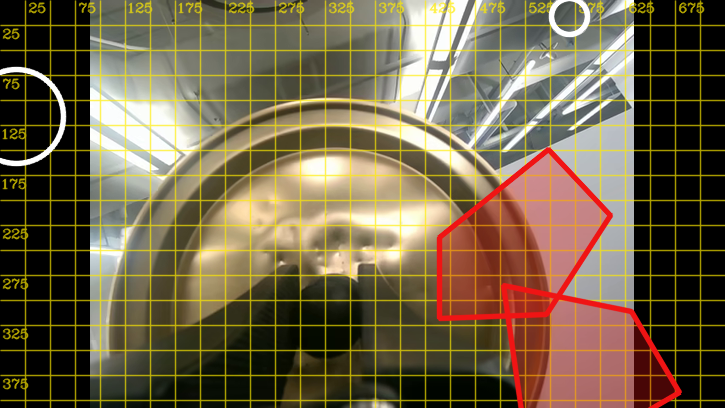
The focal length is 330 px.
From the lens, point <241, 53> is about 180 cm away.
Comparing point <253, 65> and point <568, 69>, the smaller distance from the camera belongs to point <253, 65>.
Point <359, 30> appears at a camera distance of 192 cm.
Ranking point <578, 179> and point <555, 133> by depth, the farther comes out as point <555, 133>.
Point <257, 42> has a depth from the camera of 181 cm.
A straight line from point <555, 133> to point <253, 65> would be 507 cm long.
